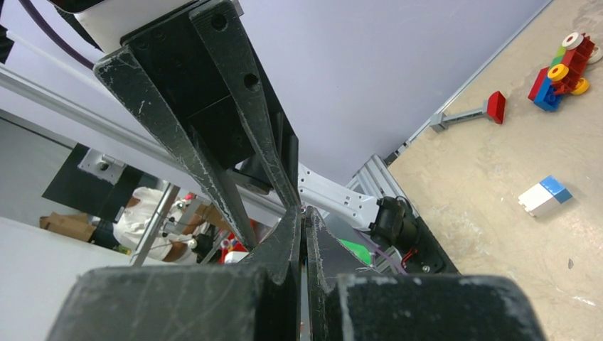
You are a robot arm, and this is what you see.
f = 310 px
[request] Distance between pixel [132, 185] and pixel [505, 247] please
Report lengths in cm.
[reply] 110.9 cm
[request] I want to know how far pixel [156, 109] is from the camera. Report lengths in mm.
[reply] 159 mm
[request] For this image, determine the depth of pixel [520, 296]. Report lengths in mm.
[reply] 32 mm
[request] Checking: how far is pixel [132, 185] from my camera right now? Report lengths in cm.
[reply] 108.1 cm
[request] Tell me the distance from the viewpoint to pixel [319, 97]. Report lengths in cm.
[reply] 79.6 cm
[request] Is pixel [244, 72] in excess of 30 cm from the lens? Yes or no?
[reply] No
